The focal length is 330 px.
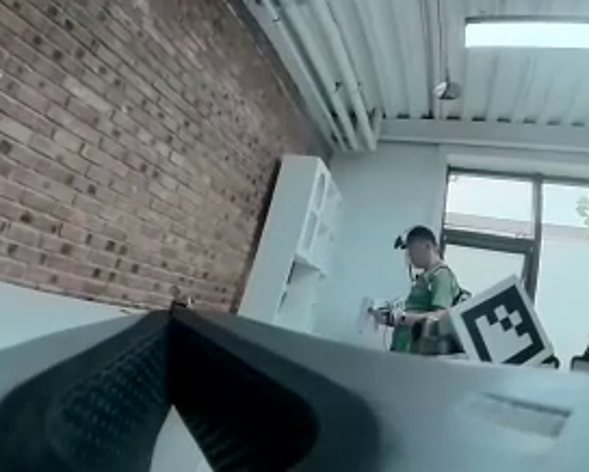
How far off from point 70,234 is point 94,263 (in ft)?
0.564

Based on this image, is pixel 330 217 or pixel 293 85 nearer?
pixel 293 85

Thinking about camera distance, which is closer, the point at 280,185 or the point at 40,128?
the point at 40,128

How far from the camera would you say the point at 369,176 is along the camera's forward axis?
11.336 ft

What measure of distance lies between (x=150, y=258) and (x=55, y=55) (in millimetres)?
965

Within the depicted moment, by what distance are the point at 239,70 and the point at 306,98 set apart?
3.582 ft

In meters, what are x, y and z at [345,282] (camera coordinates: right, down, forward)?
(0.474, 0.432, 3.276)

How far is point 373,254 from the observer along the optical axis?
328.0cm

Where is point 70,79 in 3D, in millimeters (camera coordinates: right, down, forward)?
(-720, -511, 815)

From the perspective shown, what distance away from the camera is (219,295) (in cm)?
204.6

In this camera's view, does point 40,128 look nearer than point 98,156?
Yes

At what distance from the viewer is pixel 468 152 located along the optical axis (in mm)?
3260

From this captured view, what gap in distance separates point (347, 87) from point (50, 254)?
2.248 meters

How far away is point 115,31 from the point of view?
0.924 m

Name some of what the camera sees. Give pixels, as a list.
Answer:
- distant person (423,284)

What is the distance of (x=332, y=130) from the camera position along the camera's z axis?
10.728ft

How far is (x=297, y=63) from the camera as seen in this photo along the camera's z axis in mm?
2198

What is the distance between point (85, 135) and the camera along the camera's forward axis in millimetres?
934
